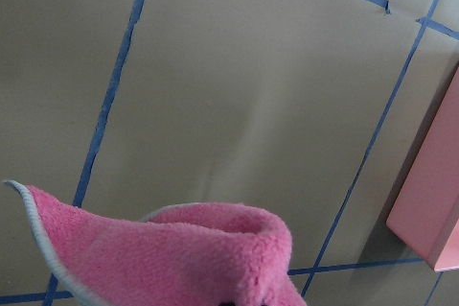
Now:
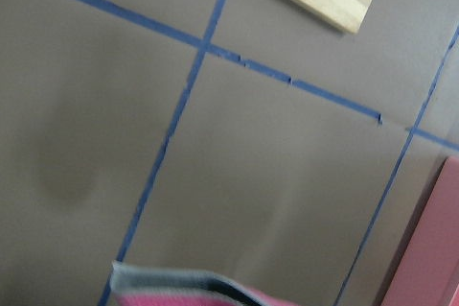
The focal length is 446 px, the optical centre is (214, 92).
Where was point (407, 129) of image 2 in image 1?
[419, 21]
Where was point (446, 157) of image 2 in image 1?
out of view
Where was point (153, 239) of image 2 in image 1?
[128, 143]
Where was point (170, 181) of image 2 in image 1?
[140, 77]
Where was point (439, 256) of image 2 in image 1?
[452, 161]
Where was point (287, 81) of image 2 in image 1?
out of view
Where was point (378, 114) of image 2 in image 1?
[386, 2]
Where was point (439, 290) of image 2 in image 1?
[451, 195]
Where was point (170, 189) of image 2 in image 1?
[141, 86]
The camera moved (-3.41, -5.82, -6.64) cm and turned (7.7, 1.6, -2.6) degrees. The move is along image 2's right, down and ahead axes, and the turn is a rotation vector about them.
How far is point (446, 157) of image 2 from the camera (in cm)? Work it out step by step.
Same point in image 1: out of view, so can't triangulate
Depth: about 74.4 cm
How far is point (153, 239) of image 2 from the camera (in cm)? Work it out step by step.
Same point in image 1: (128, 143)
Lens distortion: small
Without the rotation = (128, 143) rotated by (-7.7, -1.6, 2.6) degrees = (109, 201)
Disparity in x = 109 - 153 = -44 px
Pixels from centre = 109 - 214 = -105 px
Depth = (focal length * move right - pixels from centre * move ahead) / disparity = (446 * (-3.41) - (-105) * (-6.64)) / (-44) = (-1520.86 - 697.2) / (-44) = -2218.06 / (-44) = 50.4 cm
